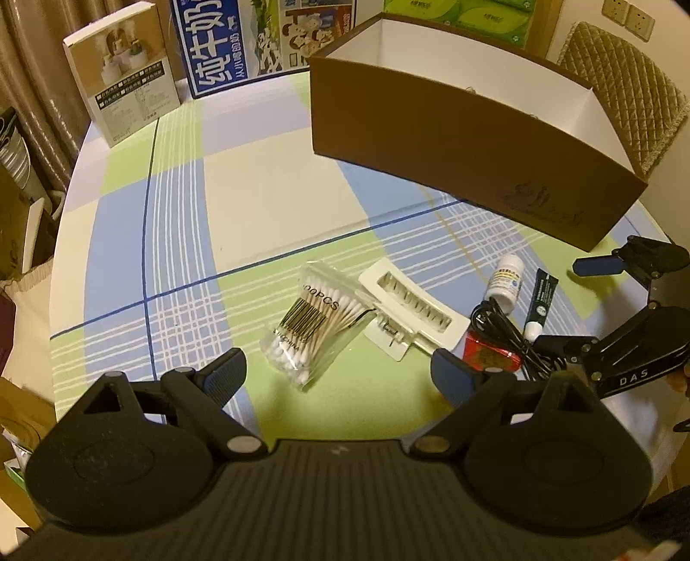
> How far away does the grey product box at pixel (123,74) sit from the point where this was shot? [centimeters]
30.2 centimeters.
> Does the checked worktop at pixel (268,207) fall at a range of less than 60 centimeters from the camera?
Yes.
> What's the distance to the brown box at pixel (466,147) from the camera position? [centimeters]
26.2 centimeters.
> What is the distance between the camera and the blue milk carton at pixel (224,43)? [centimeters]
36.5 centimeters.
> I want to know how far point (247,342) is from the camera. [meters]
0.236 meters.
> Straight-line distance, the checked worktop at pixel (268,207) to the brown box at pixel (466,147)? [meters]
0.198 meters.
